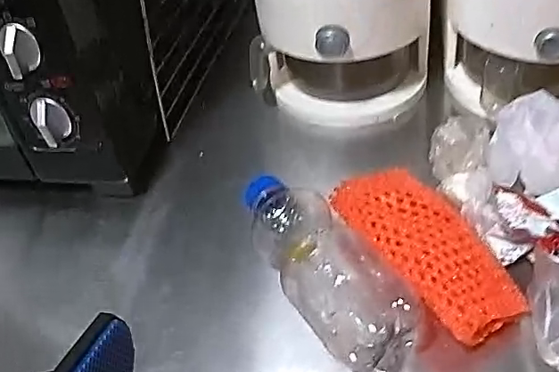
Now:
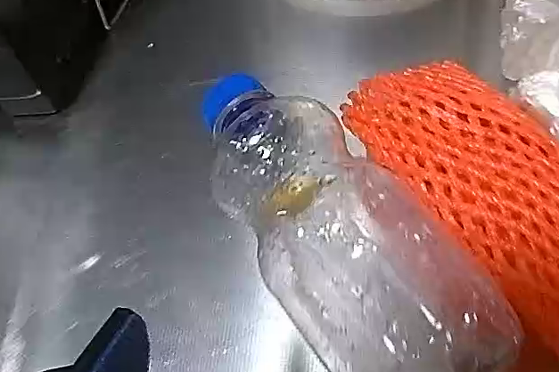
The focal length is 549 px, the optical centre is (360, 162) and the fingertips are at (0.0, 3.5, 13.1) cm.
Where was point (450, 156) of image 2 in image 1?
[391, 222]
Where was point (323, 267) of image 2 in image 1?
[318, 288]
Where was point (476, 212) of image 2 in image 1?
[404, 252]
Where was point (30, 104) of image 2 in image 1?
[117, 188]
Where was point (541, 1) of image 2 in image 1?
[454, 129]
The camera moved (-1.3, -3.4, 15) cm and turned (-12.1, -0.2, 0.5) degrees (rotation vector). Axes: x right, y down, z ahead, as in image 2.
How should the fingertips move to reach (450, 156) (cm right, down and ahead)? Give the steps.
Same point in image 1: (391, 222)
Lens distortion: small
Without the rotation = (391, 222) rotated by (12.1, 0.2, -0.5) degrees = (393, 105)
Shift in x = 393 − 450 = -57 px
Pixels from centre = 393 − 360 = 33 px
Depth = (focal length × move right − pixels from centre × move ahead) / shift = (549 × (-1.3) − 33 × 15) / (-57) = (-713.7 − 495) / (-57) = -1208.7 / (-57) = 21.2 cm
Right of the camera = (x − centre x) × depth / focal length = (450 − 360) × 21.2 / 549 = 3.5 cm
Down from the camera = (y − centre y) × depth / focal length = (156 − 162) × 21.2 / 549 = -0.2 cm
Offset = (right, down, depth) − fingertips = (3.5, -0.2, 21.2) − (0.0, 3.5, 13.1) = (3.5, -3.7, 8.1) cm
Is that point where the fingertips would close? no
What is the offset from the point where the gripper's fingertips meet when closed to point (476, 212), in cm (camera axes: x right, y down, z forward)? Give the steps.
Same point in image 1: (404, 252)
Lens distortion: small
Without the rotation = (404, 252) rotated by (12.1, 0.2, -0.5) degrees = (406, 135)
Shift in y = 135 − 212 = -77 px
Pixels from centre = 135 − 162 = -27 px
Depth = (focal length × move down − pixels from centre × move ahead) / shift = (549 × (-3.4) − (-27) × 15) / (-77) = (-1866.6 − (-405)) / (-77) = -1461.6 / (-77) = 19.0 cm
Right of the camera = (x − centre x) × depth / focal length = (476 − 360) × 19.0 / 549 = 4.0 cm
Down from the camera = (y − centre y) × depth / focal length = (212 − 162) × 19.0 / 549 = 1.7 cm
Offset = (right, down, depth) − fingertips = (4.0, 1.7, 19.0) − (0.0, 3.5, 13.1) = (4.0, -1.8, 5.9) cm
Is that point where the fingertips would close? no
